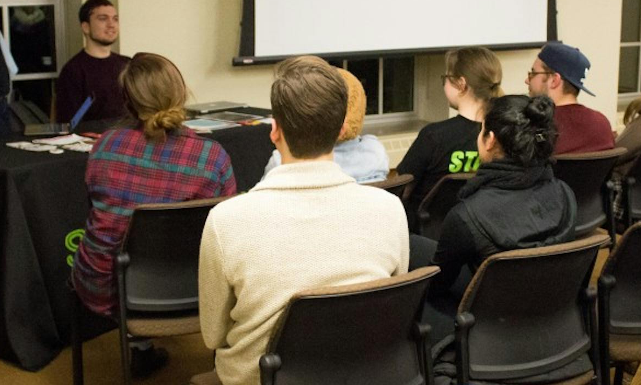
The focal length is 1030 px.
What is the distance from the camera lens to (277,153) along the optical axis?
3.05 m

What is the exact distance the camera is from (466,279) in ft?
9.11

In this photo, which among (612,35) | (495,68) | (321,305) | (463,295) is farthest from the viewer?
(612,35)

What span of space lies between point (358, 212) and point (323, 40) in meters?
3.90

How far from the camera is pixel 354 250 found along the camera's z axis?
2242 millimetres

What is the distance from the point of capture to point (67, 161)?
12.5 ft

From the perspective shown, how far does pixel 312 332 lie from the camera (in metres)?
2.14

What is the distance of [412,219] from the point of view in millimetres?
3624

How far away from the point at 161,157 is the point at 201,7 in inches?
104

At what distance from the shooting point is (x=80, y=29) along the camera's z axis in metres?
5.45

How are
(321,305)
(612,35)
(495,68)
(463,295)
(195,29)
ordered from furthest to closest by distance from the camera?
1. (612,35)
2. (195,29)
3. (495,68)
4. (463,295)
5. (321,305)

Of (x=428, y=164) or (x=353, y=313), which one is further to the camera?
(x=428, y=164)

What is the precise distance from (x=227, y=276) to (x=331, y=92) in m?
0.47

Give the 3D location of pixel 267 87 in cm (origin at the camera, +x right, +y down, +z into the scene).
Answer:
(-31, -61, 599)

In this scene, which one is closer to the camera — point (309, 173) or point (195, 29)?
point (309, 173)

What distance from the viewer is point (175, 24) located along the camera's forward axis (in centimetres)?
557

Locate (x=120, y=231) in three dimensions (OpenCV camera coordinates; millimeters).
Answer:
(-611, 121, 3182)

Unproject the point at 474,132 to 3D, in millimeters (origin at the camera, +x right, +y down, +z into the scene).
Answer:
(540, -211, 3586)

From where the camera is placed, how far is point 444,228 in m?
2.63

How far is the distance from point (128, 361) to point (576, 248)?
4.32 feet

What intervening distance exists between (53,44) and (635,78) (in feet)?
16.0

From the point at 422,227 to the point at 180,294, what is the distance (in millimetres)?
947

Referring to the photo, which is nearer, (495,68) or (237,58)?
(495,68)
